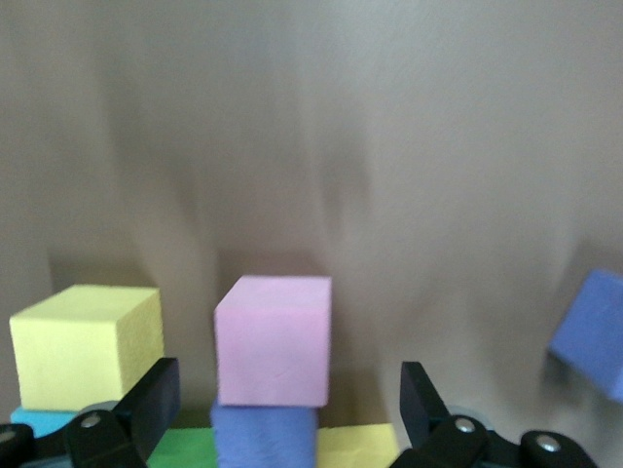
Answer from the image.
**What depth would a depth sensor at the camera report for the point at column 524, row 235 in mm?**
251mm.

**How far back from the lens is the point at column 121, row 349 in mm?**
220mm.

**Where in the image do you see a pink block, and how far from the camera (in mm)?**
column 274, row 338, 207mm

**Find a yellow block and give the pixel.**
column 86, row 344

